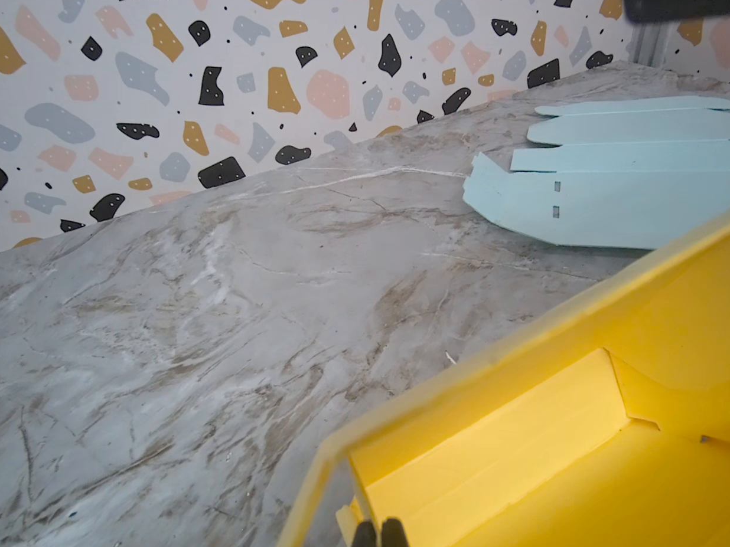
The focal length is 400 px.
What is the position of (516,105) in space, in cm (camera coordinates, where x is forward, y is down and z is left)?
(56.9, -21.1, -21.0)

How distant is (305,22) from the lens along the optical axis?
1.705 ft

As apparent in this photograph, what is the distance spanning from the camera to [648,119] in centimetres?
44.7

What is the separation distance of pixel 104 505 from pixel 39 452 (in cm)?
7.5

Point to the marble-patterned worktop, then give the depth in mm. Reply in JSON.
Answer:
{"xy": [126, 347], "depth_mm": 319}

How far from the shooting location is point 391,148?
0.532 m

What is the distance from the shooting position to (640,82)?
554 mm

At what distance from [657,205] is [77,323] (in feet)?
1.660

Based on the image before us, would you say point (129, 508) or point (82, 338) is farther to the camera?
point (82, 338)

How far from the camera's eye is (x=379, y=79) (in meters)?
0.573

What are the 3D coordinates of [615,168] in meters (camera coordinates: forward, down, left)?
(0.388, -0.092, -0.242)

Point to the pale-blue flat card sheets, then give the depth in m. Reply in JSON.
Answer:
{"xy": [647, 206], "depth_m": 0.334}

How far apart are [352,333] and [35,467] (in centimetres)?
21.3

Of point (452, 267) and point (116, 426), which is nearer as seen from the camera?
point (116, 426)

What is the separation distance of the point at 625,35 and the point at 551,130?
0.328m

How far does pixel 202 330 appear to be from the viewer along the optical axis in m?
0.317

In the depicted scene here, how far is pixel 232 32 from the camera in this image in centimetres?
50.4

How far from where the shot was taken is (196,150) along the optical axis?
0.546m

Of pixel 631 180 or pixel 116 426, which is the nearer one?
pixel 116 426
